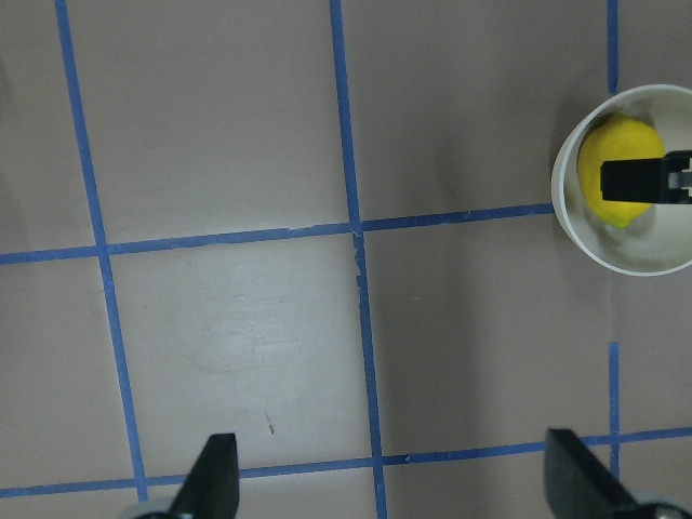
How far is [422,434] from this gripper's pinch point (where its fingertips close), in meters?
0.368

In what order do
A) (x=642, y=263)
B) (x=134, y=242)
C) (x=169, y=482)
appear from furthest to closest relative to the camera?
(x=169, y=482) > (x=134, y=242) > (x=642, y=263)

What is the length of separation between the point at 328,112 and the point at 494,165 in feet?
0.525

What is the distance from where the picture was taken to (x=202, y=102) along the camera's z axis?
451 millimetres

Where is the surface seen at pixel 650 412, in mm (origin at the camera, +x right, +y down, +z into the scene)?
(303, 152, 503)

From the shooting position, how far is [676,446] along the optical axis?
50.9 centimetres

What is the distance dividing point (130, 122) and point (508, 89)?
1.125ft

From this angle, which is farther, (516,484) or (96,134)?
(516,484)

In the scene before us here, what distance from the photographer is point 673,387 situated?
19.66 inches

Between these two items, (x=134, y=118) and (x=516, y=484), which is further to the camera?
(x=516, y=484)

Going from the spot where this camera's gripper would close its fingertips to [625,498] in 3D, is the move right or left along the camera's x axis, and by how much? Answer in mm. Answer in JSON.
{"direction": "right", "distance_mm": 48}

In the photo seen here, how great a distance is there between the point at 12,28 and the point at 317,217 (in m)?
0.316

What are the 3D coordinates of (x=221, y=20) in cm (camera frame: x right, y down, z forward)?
(-11.2, -21.2, 44.0)

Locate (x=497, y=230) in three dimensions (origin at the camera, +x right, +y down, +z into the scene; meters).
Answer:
(0.140, -0.029, 0.472)

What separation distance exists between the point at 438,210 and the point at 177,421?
0.329 m

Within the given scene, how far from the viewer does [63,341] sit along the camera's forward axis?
485 millimetres

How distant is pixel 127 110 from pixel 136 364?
240mm

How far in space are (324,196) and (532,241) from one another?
201 mm

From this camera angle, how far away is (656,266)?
0.430 m

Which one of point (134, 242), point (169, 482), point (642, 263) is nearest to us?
point (642, 263)

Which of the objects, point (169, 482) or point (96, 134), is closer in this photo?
point (96, 134)

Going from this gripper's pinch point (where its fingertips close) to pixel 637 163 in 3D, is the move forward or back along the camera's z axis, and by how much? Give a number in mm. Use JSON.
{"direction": "forward", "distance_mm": 161}

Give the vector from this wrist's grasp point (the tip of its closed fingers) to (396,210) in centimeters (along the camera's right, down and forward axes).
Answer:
(3.2, -10.5, 30.8)

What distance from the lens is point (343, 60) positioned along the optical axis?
446 mm

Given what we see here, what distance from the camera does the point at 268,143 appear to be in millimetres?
457

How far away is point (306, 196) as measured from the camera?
465 mm

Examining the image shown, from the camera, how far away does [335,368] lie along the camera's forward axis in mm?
492
